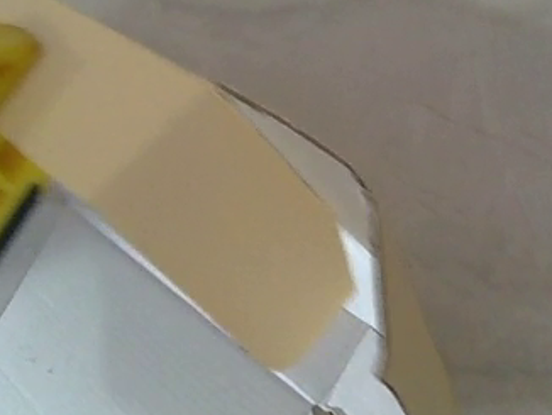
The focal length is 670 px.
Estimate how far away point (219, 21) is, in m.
0.349
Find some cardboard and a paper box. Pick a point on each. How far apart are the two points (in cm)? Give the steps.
Cardboard: at (143, 139), depth ≈ 14.2 cm
Paper box: at (207, 288), depth ≈ 14.5 cm
Difference in the image plane ≈ 3.5 cm
Depth difference = 14.5 - 14.2 = 0.3 cm
Distance = sqrt(difference in the image plane^2 + depth difference^2) = sqrt(3.5^2 + 0.3^2) = 3.5 cm
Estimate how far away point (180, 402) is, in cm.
29.4
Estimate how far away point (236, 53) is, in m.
0.337
